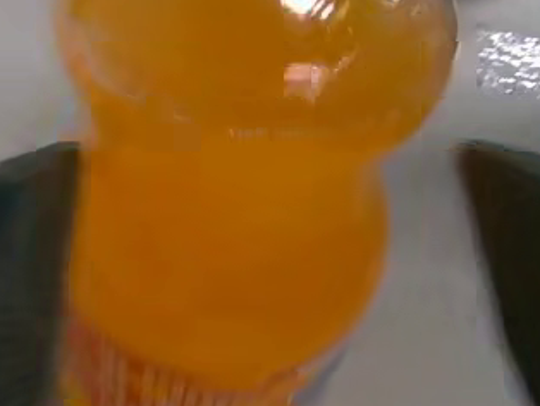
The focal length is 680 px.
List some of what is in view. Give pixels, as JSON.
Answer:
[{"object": "bottle", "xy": [245, 193]}]

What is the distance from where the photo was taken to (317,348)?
123mm

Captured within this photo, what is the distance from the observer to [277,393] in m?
0.125

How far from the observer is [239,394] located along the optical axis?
0.397 ft

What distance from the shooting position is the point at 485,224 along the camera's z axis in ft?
0.319

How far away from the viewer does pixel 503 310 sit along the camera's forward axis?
0.091 meters

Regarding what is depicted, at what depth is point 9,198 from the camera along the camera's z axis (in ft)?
0.251

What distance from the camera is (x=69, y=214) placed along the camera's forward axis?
0.314 feet

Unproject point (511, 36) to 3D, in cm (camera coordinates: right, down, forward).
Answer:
(10.7, -7.4, 30.5)

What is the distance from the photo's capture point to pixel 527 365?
0.278 feet
